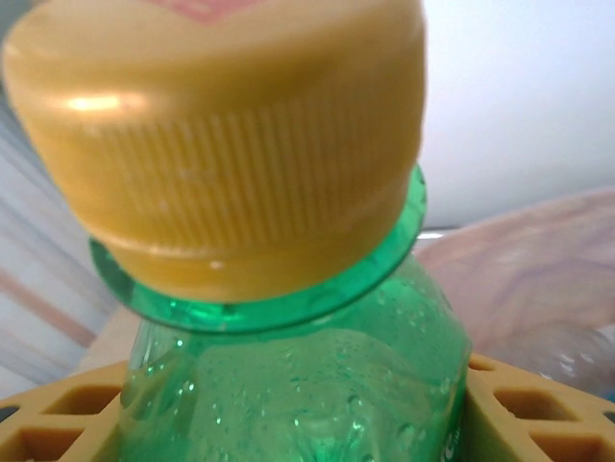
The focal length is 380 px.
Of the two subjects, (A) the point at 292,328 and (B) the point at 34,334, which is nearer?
(A) the point at 292,328

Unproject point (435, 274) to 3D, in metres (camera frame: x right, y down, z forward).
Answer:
(0.092, 0.033, 0.267)

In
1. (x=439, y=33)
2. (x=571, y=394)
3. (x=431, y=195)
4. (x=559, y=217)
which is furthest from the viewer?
(x=431, y=195)

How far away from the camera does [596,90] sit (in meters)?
0.480

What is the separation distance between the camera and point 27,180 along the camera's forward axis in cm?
79.3

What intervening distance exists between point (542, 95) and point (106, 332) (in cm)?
92.6

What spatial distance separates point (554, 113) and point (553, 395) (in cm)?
56.9

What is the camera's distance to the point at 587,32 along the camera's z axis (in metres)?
0.438

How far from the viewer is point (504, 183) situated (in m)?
0.622

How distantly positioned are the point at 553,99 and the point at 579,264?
1.111ft

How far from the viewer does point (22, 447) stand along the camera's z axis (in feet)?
0.198

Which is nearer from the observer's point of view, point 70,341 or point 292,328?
point 292,328

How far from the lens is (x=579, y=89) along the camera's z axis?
1.587ft

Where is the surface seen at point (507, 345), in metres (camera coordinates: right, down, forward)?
(0.173, 0.099, 0.320)

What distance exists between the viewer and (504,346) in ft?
1.051

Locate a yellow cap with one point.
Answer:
(221,144)

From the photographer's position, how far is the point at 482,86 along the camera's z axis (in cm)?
51.9

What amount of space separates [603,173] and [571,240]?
412 mm
